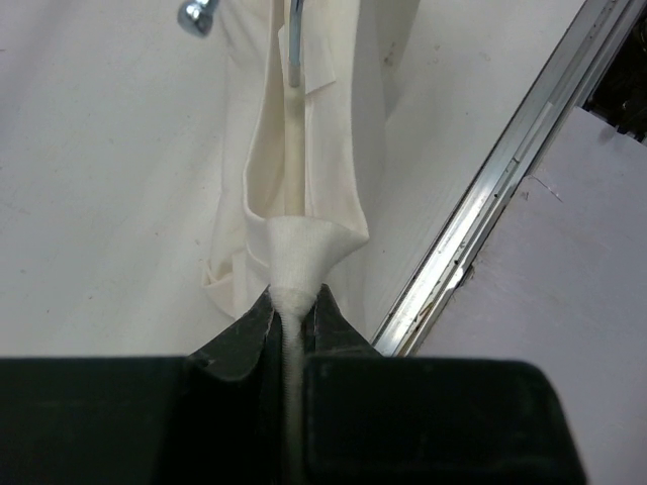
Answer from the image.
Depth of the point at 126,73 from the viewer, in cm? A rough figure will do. Approximately 44 centimetres.
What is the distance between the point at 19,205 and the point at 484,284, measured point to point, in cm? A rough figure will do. Estimated: 50 centimetres.
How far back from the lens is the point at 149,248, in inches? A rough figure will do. Close to 16 inches.
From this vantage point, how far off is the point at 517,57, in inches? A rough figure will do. Maybe 17 inches.
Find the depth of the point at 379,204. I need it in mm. 410 millimetres from the camera.
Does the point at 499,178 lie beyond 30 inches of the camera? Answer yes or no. No.
